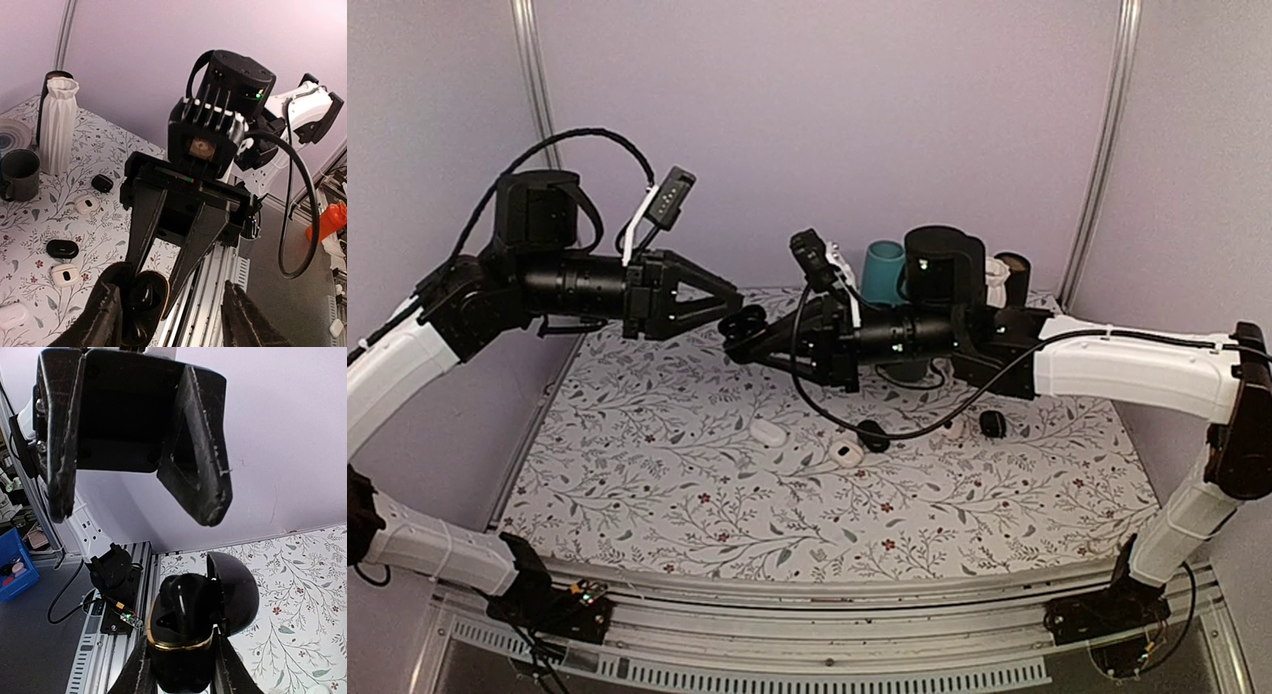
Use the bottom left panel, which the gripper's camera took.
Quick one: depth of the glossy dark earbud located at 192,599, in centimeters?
7.3
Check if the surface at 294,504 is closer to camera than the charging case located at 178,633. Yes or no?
no
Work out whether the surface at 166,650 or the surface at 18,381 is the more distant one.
surface at 18,381
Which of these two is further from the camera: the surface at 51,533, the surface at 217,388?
surface at 51,533
